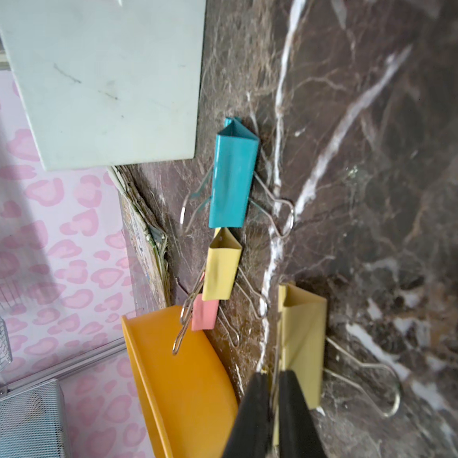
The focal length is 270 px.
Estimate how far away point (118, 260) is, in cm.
71.0
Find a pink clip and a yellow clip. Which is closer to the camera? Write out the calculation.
Pink clip: pixel (205, 308), depth ≈ 21.6 cm
Yellow clip: pixel (223, 252), depth ≈ 16.2 cm
Compare the depths: 16.2 < 21.6
Closer: yellow clip
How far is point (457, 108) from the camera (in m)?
0.07
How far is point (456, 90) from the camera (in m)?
0.07
